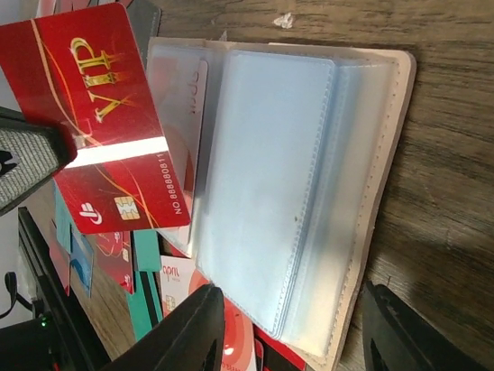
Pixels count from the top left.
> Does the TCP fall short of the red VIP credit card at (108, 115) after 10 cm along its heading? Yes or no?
no
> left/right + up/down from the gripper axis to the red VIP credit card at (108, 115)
7.0 cm left, then 3.7 cm up
